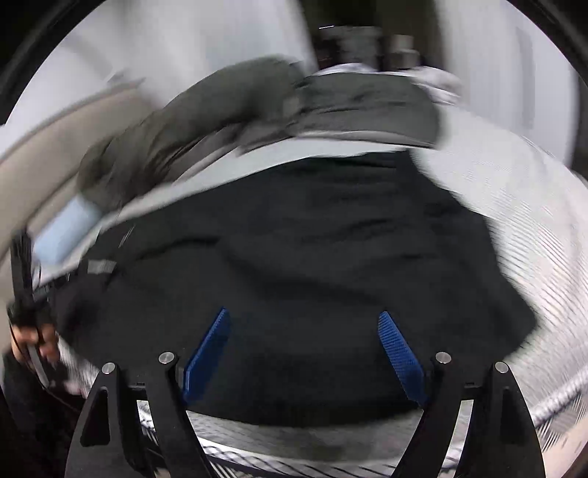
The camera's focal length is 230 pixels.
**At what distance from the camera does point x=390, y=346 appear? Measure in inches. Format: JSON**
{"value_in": 3.7}

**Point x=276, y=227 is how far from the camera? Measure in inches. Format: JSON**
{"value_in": 11.4}

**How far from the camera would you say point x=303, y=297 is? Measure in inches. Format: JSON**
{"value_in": 7.4}

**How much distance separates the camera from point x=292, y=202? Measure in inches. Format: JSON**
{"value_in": 12.9}

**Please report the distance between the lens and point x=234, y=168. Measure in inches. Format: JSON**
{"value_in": 24.8}

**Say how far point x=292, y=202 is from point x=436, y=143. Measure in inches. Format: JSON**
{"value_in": 16.4}

